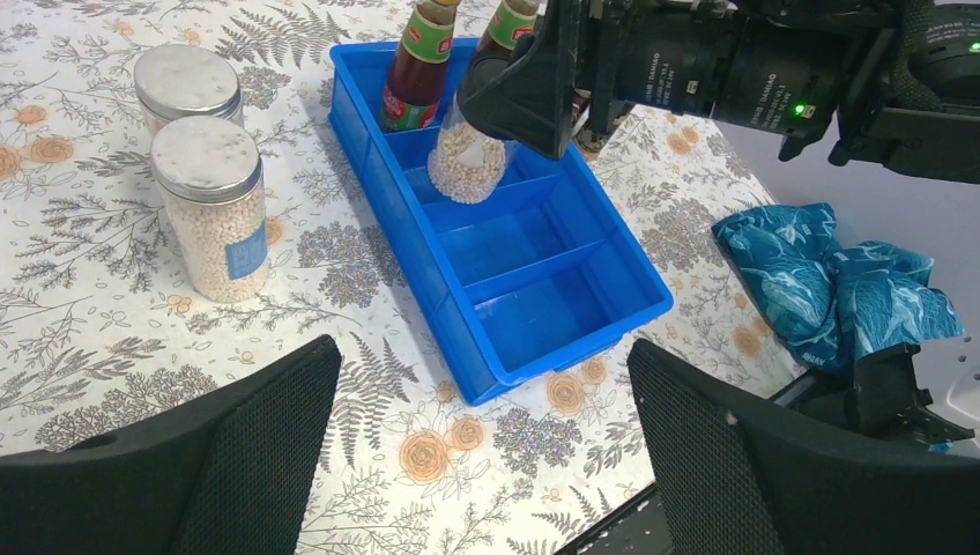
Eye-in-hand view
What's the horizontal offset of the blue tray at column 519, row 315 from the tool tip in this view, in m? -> 0.028 m to the right
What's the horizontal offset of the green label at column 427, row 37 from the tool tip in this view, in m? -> 0.051 m to the left
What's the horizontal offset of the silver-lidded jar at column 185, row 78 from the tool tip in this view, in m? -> 0.188 m to the left
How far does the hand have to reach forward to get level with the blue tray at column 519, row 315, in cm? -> 20.7 cm
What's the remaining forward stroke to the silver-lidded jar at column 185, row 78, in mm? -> 211 mm
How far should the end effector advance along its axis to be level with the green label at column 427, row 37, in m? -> 0.325 m
